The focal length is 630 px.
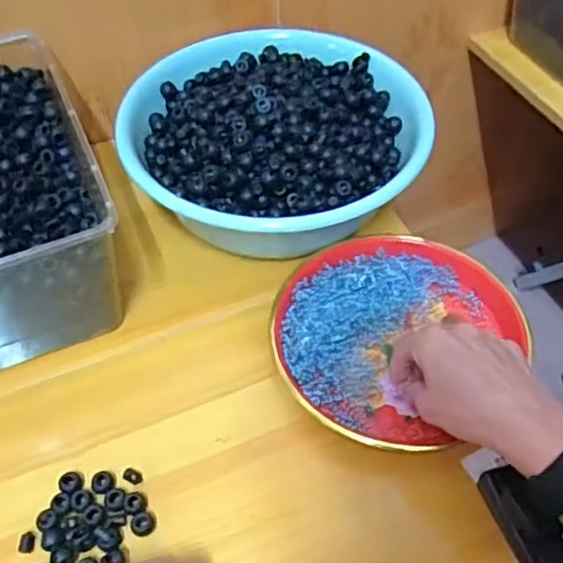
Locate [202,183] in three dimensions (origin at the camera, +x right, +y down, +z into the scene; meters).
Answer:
(-0.070, -0.085, 0.561)

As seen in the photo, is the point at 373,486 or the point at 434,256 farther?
the point at 434,256

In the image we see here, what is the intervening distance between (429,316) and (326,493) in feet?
0.630

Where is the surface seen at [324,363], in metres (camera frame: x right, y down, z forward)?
(0.037, 0.070, 0.528)

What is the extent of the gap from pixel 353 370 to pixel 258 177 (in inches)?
7.51

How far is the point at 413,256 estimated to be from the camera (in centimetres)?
60.1

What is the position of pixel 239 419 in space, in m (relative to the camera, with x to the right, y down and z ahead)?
(-0.036, 0.116, 0.521)

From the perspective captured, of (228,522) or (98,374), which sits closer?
(228,522)

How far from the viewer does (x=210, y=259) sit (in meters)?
0.641

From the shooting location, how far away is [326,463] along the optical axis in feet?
1.615

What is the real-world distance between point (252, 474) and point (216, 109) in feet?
1.097

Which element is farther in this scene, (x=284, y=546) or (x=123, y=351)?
(x=123, y=351)

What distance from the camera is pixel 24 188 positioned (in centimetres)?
55.3

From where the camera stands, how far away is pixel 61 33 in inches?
24.11

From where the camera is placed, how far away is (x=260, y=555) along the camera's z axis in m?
0.451

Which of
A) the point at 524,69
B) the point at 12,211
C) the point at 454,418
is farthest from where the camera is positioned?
the point at 524,69

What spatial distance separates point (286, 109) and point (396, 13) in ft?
0.777

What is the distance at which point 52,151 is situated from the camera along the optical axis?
0.568 m

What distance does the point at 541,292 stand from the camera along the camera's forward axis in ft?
3.816

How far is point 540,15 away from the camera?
77.4cm

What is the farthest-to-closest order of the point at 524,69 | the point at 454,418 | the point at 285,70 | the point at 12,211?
the point at 524,69
the point at 285,70
the point at 12,211
the point at 454,418

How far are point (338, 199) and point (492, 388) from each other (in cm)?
22.9

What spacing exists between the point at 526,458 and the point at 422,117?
345 mm
